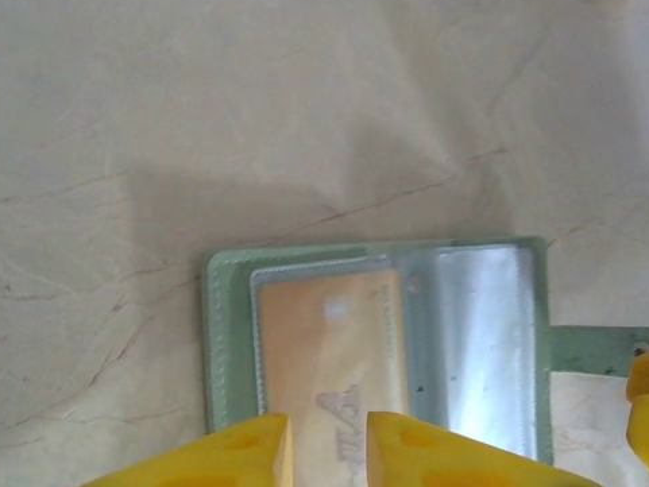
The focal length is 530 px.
1. How far away does the card holder located at [467, 321] sit from the point where this was shot (m)? Number only.
0.198
2. How far away does the gold card located at [332, 347] sit from the point where this was shot (m)? Number only.
0.165
3. How far away does the point at [304, 246] sit from the point where this was shot (m)? Number only.
0.168
4. How far away does the point at [226, 420] sit from the point where this was shot (m)? Number only.
0.148
5. How far away does the point at [618, 329] sit from the point where this was shot (m)? Number only.
0.220
